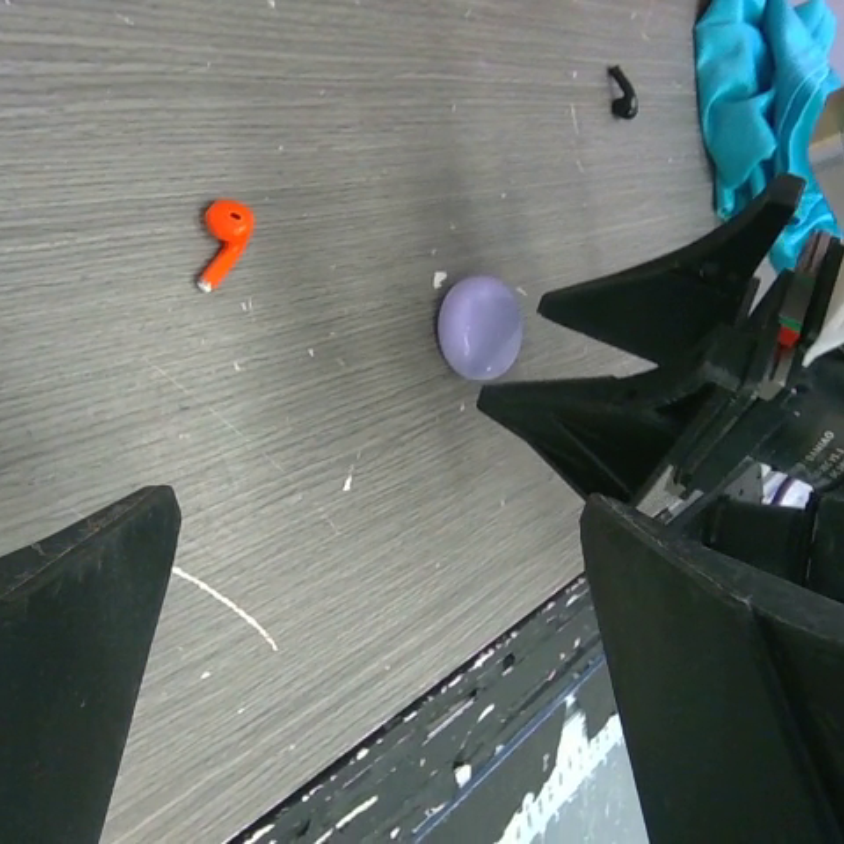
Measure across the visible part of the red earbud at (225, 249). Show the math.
Physical span ~ 2.6 cm
Opposite edges: (223, 278), (230, 201)
Span in the image = sqrt((230 - 223)**2 + (278 - 201)**2) = 77 px
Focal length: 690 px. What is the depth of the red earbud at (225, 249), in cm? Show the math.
Distance = focal length * physical span / span in the image = 690 * 2.6 / 77 = 23.3 cm
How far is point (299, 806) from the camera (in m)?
0.281
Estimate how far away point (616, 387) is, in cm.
25.1
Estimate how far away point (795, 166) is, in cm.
49.7
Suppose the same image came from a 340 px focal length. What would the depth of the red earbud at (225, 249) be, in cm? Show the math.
Distance = focal length * physical span / span in the image = 340 * 2.6 / 77 = 11.5 cm
